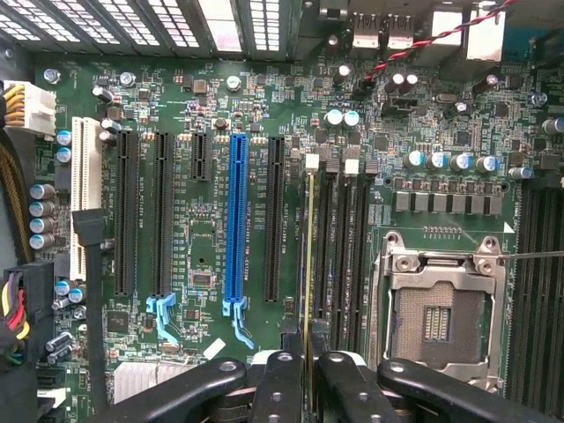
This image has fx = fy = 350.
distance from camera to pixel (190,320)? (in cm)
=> Pixel (190,320) sits about 19.9cm away.
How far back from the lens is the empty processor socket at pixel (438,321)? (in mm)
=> Close to 198mm.
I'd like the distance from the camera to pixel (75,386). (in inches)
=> It's roughly 7.9in from the lens.
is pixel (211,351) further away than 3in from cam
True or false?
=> True
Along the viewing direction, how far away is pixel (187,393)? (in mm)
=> That's 87mm.
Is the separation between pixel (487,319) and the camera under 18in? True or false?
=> True
